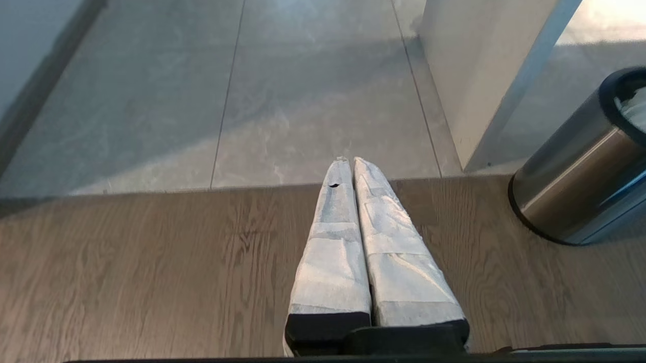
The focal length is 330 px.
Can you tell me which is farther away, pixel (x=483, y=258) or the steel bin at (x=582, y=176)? Pixel (x=483, y=258).
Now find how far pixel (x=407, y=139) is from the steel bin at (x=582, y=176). Approximately 17.1 in.
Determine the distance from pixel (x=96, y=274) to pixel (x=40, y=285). Approximately 4.9 in.
